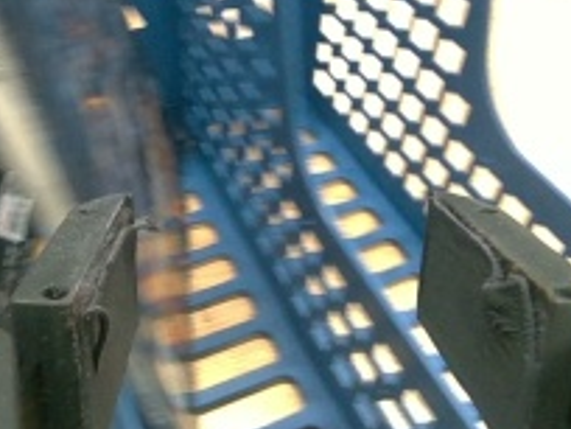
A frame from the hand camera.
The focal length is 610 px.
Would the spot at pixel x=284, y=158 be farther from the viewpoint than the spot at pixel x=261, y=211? No
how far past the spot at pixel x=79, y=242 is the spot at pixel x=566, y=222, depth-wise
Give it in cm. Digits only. 14.6
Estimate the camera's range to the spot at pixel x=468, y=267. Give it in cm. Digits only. 9.2
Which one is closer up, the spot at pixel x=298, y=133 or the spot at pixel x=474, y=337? spot at pixel x=474, y=337
